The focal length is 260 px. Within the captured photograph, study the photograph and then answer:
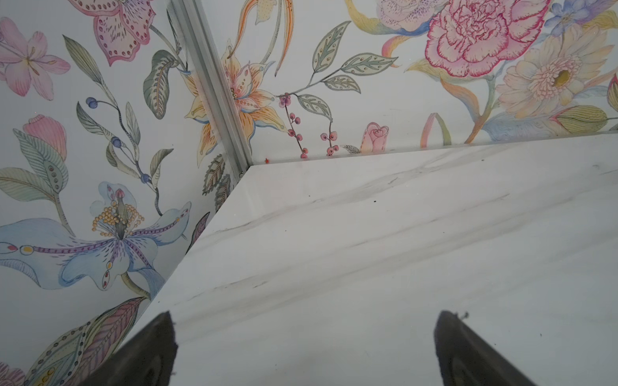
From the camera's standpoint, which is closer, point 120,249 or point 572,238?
point 572,238

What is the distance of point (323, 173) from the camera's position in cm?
44.7

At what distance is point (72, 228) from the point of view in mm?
278

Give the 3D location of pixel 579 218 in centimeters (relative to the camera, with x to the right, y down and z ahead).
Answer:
(27.3, 2.4, 27.3)

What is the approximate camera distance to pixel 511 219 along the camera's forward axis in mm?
290

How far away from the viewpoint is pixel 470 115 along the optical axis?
1.469 feet

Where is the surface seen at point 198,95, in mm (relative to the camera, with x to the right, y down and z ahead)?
(-199, -164, 467)

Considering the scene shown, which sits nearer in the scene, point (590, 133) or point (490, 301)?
point (490, 301)

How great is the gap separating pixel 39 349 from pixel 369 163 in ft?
1.447

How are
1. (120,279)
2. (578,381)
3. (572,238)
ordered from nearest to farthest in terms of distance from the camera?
(578,381) → (572,238) → (120,279)

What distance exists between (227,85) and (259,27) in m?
0.117

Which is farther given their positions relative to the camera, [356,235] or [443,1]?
[443,1]

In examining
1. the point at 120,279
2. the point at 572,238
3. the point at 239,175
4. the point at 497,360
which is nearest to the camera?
the point at 497,360

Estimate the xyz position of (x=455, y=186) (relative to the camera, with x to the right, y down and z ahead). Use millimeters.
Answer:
(193, -9, 352)

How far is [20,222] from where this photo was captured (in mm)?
237

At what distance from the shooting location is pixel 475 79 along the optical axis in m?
0.421

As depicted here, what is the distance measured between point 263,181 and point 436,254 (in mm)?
295

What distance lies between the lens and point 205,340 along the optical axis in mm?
249

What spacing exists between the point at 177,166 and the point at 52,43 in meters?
0.197

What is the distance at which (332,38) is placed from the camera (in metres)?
0.428

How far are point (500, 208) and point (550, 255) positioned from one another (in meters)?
0.069

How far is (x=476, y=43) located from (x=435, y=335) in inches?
17.66

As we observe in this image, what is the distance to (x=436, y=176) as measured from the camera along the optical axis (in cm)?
37.8
